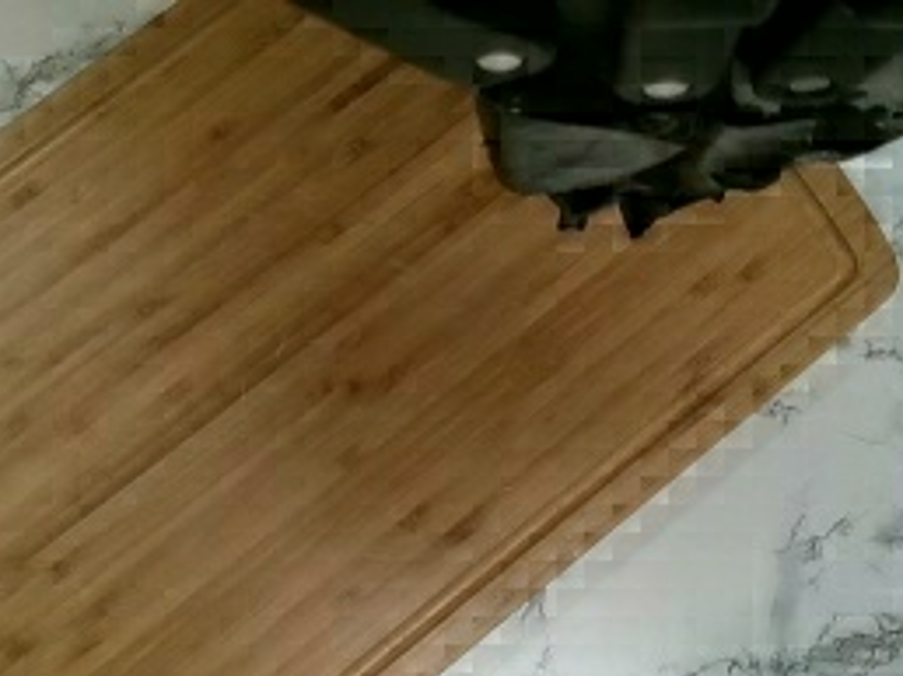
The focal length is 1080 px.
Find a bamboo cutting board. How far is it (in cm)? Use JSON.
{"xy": [327, 436], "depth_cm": 43.4}
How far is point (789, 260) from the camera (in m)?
0.444
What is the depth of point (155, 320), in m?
0.447
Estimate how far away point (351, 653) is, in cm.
41.9
